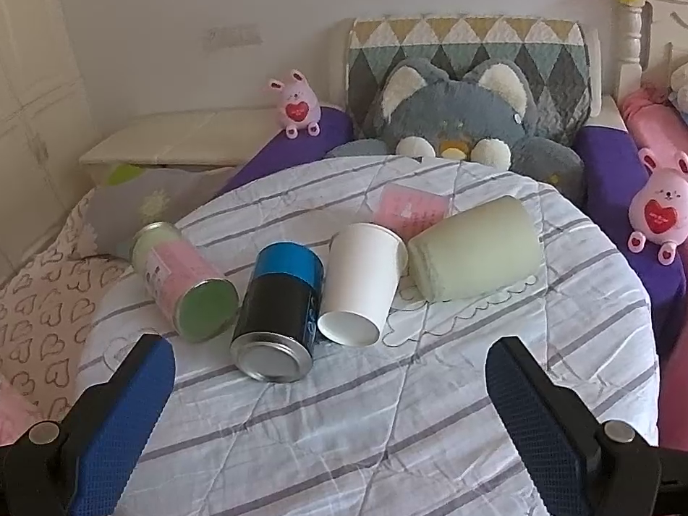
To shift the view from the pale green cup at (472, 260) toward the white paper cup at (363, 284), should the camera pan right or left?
left

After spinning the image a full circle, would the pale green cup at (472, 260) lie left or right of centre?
right

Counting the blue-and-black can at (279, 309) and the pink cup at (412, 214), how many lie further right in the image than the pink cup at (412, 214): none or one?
none

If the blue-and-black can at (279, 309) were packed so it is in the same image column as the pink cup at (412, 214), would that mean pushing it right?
yes

